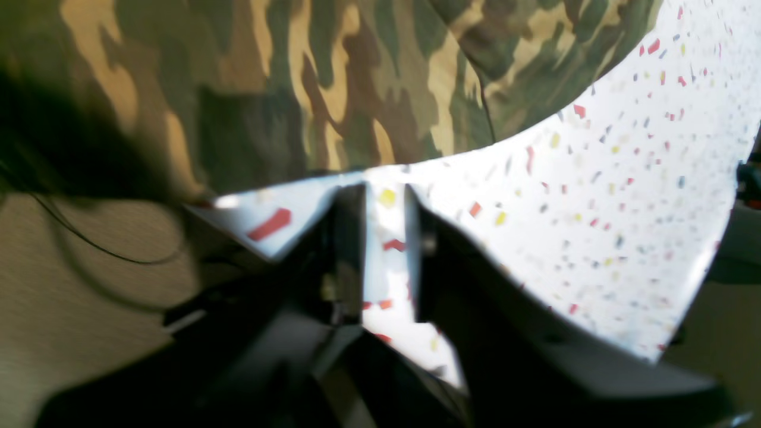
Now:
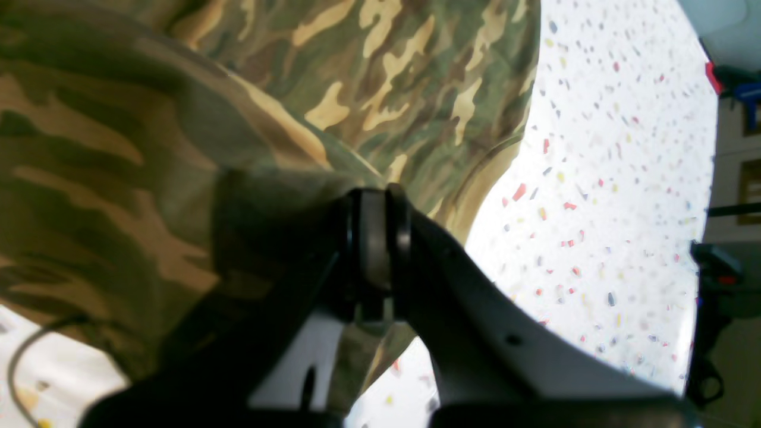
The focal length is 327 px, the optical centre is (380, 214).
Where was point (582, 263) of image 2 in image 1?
[673, 140]
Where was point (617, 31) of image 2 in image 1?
out of view
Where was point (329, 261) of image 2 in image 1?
on the gripper
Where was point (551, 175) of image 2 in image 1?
[680, 42]
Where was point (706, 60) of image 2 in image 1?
out of view
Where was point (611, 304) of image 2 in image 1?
[679, 187]
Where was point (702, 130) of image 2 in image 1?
out of view
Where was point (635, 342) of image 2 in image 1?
[682, 227]
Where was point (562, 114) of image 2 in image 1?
out of view
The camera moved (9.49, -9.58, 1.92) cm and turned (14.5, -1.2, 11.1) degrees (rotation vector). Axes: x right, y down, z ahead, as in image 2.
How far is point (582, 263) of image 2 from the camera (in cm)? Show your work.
Match in image 1: (673, 140)
Lens distortion: small
With the camera's turn undone = (673, 140) rotated by (-14.5, 1.2, -11.1) degrees = (660, 169)
Disparity in y = 169 - 263 = -94 px
Pixels from centre = 169 - 214 = -45 px
Depth = (focal length * move down - pixels from centre * move ahead) / disparity = (327 * (-9.58) - (-45) * 1.92) / (-94) = (-3132.66 - (-86.4)) / (-94) = -3046.26 / (-94) = 32.4 cm
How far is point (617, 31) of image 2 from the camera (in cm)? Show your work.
Match in image 1: out of view, so can't triangulate
Depth by eye ≈ 40.4 cm
